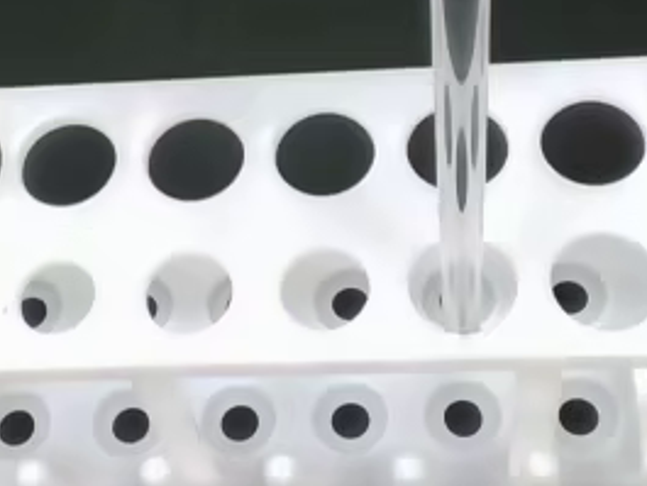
Estimate depth: the white rack at (372, 338). Round it. Answer in a sentence.

From the look of it, the white rack at (372, 338) is 12 inches from the camera.

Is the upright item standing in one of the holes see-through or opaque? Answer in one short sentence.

The upright item is see-through.

Which lies at a shorter distance from the camera: point (15, 240) or point (623, 374)? Answer in a sentence.

Comparing point (15, 240) and point (623, 374), the smaller distance from the camera belongs to point (15, 240).

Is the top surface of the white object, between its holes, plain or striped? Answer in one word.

Plain

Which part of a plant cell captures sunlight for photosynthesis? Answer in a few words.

The chloroplast

Point (589, 362) is less than 5.9 inches from camera, true? Yes or no?

no

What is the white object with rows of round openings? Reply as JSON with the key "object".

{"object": "test tube rack"}

I'd like to know which is nearer the camera: point (465, 250) or point (218, 167). Answer in a sentence.

Checking point (465, 250) against point (218, 167), the one with less depth is point (465, 250).

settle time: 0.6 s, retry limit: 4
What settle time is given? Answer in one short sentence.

The settle time is 0.6 s.

